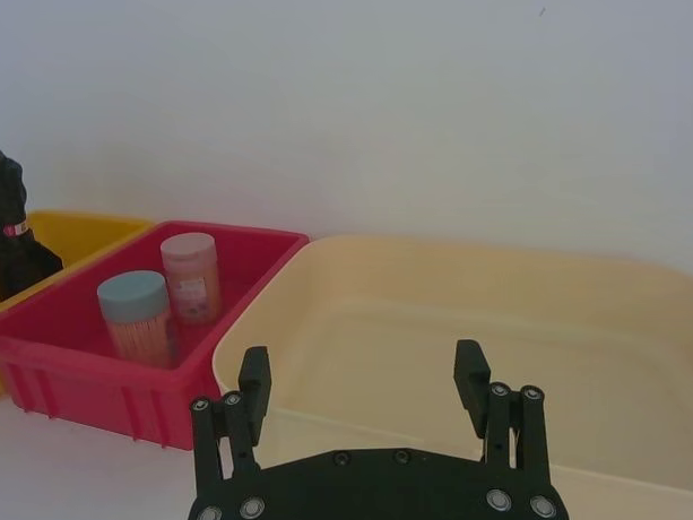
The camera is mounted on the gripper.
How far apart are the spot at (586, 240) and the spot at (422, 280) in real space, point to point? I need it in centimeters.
Best guess: 15.3 centimeters.
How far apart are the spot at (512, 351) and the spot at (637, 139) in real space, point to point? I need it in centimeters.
Best guess: 20.2 centimeters.
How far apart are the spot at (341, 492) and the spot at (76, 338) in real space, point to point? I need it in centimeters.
Best guess: 37.6 centimeters.
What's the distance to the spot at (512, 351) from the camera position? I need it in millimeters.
The camera is 385 millimeters from the spot at (512, 351).
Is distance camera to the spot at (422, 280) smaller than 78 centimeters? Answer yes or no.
yes
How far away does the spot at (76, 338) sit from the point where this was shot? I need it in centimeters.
39.1 centimeters from the camera.
